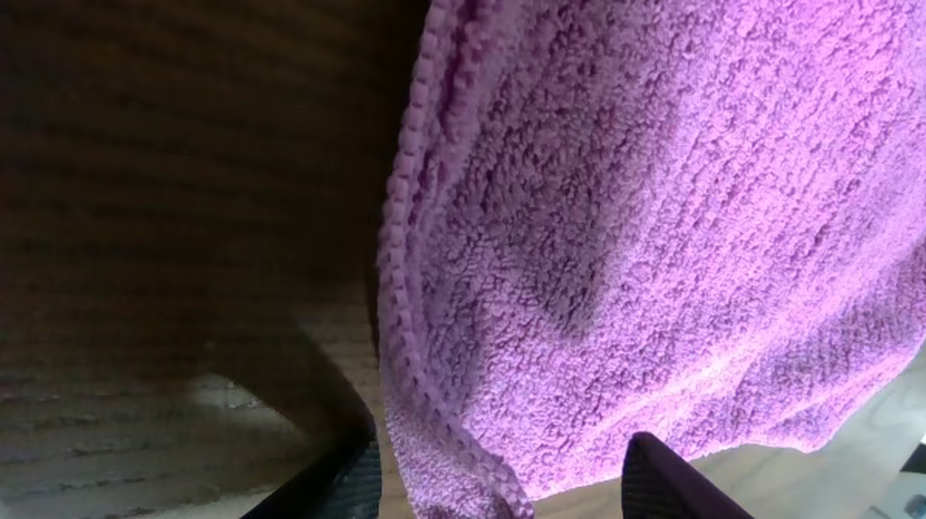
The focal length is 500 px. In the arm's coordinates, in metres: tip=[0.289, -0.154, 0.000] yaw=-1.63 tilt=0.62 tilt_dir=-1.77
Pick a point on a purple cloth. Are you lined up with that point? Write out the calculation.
Purple cloth: pixel (685, 206)
Spot straight below the gripper: (490, 456)
Gap right in the picture ~ 0.061 m
Gap up in the picture ~ 0.034 m
Picture right, in the arm's axes = (cos(yaw), sin(yaw)) = (cos(-1.63), sin(-1.63)) = (-0.059, -0.998)
Picture up, in the arm's axes = (-sin(yaw), cos(yaw)) = (0.998, -0.059)
Move = gap right * picture right + gap up * picture up = 0.061 * (-0.059, -0.998) + 0.034 * (0.998, -0.059) = (0.030, -0.063) m
Goal = tip + move = (0.289, -0.154) + (0.030, -0.063) = (0.319, -0.217) m
Length of the move = sqrt(0.030**2 + (-0.063)**2) = 0.070 m
Lined up (within 0.02 m)? 0.070 >= 0.02, so no
